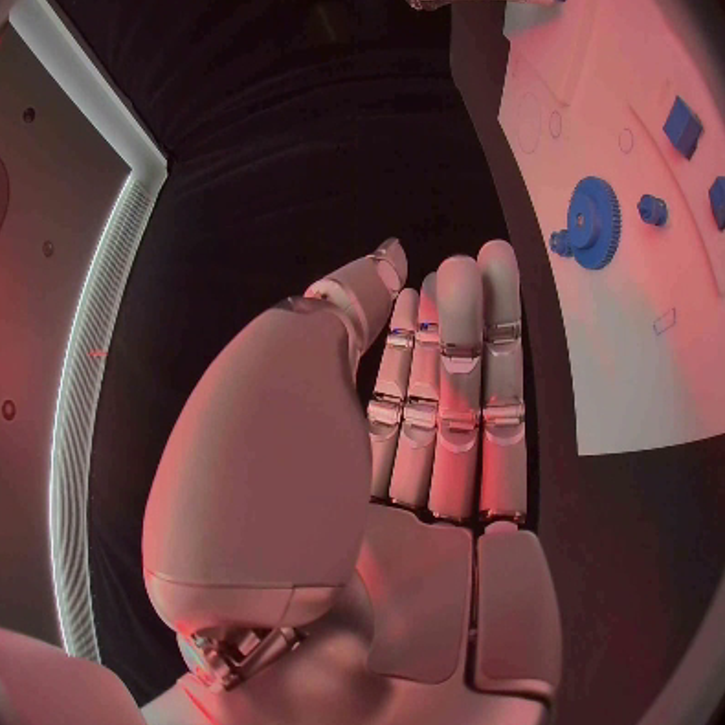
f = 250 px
Give an estimate of the distance between the surface at [241, 318] and the surface at [129, 459]. Measure in cm. No need to be exact.
around 73 centimetres

Based on this photo, what's the distance between the surface at [129, 272] and the surface at [230, 191] in cm? No need to be exact.
around 75 centimetres

Let me know the depth of the surface at [243, 239]. Measure in cm. No need to be exact.
around 87 centimetres

Quick one: depth of the surface at [129, 272] in cm? No need to be exact.
around 100 centimetres

How far from the surface at [166, 270] is the surface at [281, 98] in cm? No need to be exact.
around 100 centimetres

depth of the surface at [241, 318]
Measure in cm. No need to be exact.
around 78 centimetres

What's the distance from my viewpoint to the surface at [129, 459] in cm? No need to be exact.
around 73 centimetres

